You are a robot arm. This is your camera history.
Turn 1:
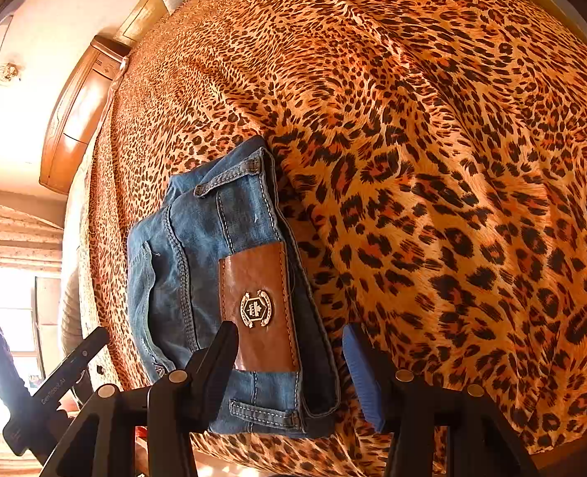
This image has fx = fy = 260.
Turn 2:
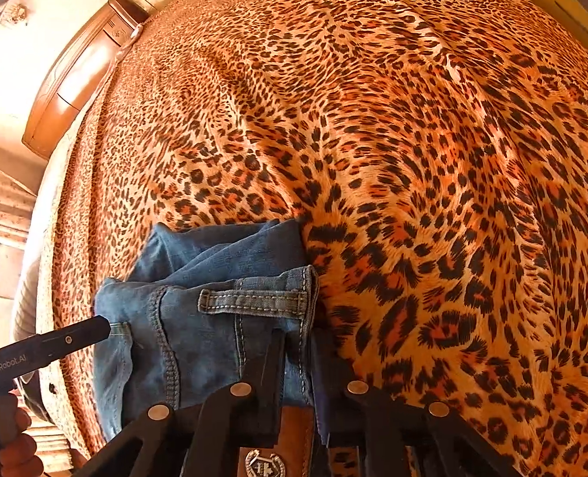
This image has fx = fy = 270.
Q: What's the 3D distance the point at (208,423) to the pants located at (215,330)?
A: 8 centimetres.
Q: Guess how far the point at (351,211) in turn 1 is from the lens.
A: 17 centimetres.
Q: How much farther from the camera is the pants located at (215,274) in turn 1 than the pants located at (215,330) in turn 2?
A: 5 centimetres.
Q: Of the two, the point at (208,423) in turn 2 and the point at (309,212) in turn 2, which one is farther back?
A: The point at (309,212) in turn 2.
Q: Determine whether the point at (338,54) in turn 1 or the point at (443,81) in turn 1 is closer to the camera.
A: The point at (443,81) in turn 1.
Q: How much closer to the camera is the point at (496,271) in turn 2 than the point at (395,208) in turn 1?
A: 4 centimetres.
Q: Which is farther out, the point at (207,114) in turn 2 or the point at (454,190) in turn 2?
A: The point at (207,114) in turn 2.
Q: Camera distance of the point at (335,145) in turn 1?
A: 19 centimetres.
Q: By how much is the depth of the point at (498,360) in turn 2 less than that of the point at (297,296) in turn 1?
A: 6 centimetres.
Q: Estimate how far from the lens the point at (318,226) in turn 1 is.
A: 18 centimetres.
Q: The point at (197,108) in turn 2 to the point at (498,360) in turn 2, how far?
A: 37 centimetres.
